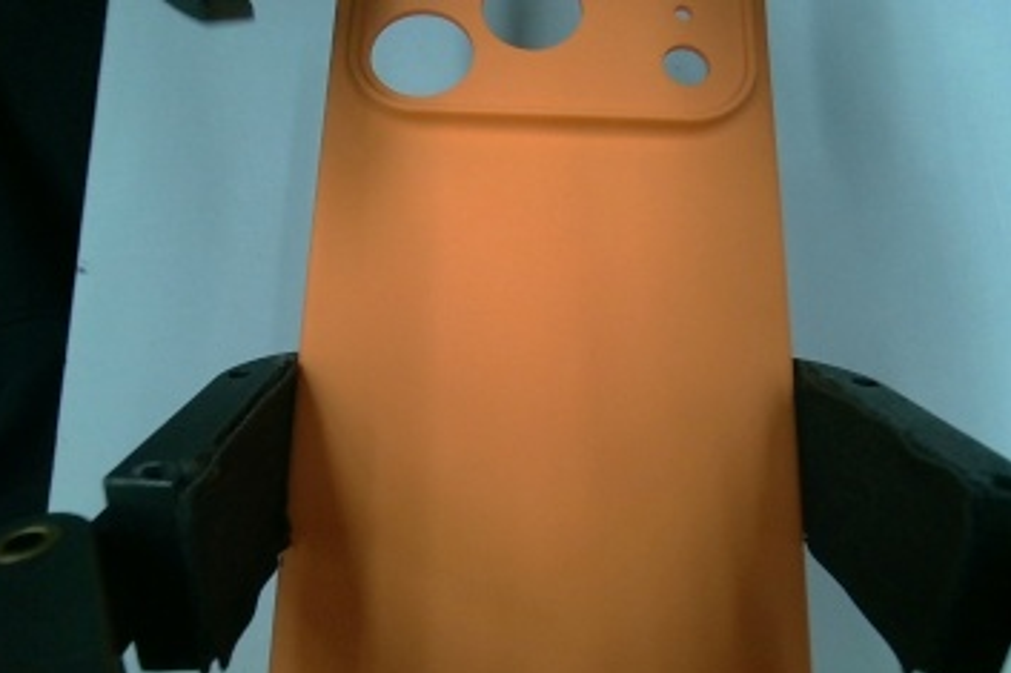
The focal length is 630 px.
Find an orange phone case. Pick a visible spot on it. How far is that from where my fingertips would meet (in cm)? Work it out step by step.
Where the fingertips would meet: at (527, 379), depth ≈ 11.2 cm
Orange phone case: at (542, 488), depth ≈ 7.8 cm
Ahead = object depth - fingertip depth = 7.8 - 11.2 = -3.4 cm
Right of the fingertips ≈ -0.1 cm
Down from the fingertips ≈ 1.2 cm
Total distance = sqrt(ahead^2 + right^2 + down^2) = sqrt((-3.4)^2 + (-0.1)^2 + 1.2^2) = 3.6 cm
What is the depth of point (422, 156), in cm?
8.7
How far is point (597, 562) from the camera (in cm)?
7.6
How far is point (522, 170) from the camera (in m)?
0.087
